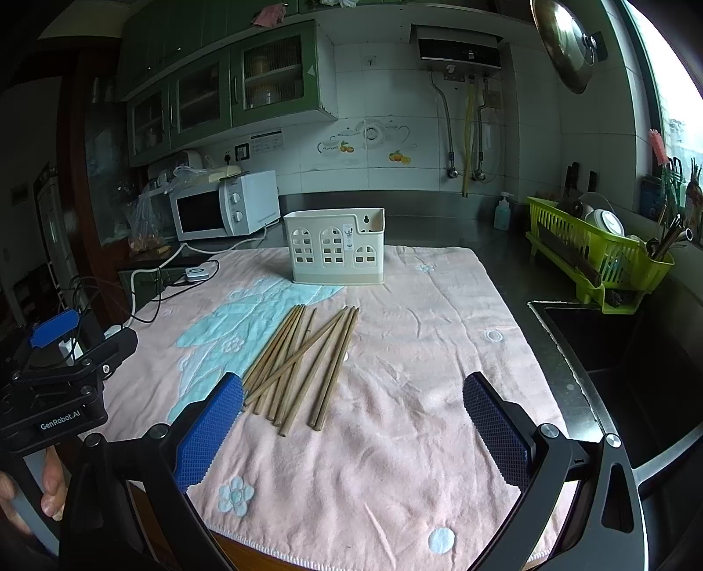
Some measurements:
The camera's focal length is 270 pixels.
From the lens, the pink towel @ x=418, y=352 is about 14.0 in away.
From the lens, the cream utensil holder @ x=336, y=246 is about 20.3 in away.
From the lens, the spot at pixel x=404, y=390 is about 11.8 in away.
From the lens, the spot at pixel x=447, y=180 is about 43.8 in away.
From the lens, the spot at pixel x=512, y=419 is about 2.8 in away.
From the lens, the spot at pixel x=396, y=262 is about 25.3 in away.
